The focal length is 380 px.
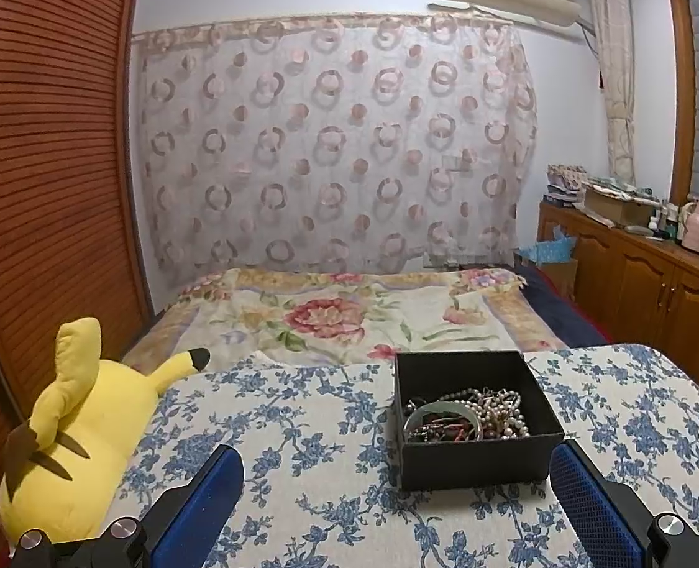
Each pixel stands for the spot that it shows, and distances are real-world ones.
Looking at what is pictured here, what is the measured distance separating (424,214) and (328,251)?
595mm

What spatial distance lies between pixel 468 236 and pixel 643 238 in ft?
3.446

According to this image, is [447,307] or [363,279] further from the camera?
[363,279]

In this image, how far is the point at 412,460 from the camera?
255 mm

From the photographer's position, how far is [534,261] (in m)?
1.848

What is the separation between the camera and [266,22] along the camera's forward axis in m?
1.751

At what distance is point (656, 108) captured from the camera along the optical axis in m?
1.455

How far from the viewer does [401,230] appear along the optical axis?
2205 mm

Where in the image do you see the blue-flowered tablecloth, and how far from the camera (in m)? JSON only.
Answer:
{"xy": [299, 537], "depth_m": 0.234}

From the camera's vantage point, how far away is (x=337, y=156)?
2048 mm

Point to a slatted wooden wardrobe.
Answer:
(26, 164)

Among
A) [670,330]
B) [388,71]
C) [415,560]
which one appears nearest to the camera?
[415,560]

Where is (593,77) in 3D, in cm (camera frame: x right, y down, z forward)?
(149.7, -143.2, 186.0)

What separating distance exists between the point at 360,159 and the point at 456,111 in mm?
613

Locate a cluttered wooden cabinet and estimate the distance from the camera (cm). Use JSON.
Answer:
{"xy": [685, 279], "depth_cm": 106.6}

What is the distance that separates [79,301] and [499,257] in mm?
2176

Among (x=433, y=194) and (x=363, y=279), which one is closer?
(x=363, y=279)

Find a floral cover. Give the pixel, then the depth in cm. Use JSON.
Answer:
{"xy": [361, 314], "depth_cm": 124.2}

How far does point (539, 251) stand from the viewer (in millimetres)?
1836

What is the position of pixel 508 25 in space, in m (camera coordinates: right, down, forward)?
(0.866, -1.604, 1.770)

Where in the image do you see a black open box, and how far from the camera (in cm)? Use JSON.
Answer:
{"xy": [479, 463], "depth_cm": 25.3}

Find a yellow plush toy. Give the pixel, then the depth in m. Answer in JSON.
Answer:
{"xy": [82, 432], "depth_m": 0.458}

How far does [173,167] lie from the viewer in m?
1.974
